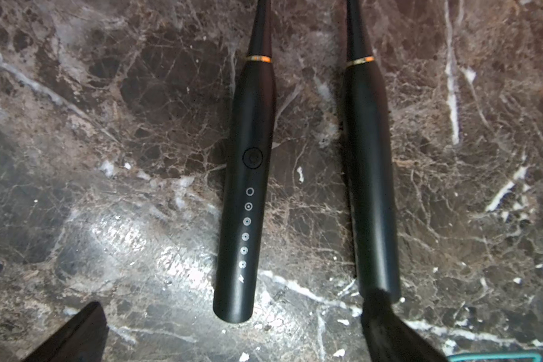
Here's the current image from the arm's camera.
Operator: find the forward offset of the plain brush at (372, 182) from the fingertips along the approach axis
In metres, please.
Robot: 0.066 m ahead.
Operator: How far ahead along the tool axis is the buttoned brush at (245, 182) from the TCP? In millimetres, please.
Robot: About 57 mm.
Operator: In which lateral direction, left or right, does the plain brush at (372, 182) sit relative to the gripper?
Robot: Pretty sure it's right.
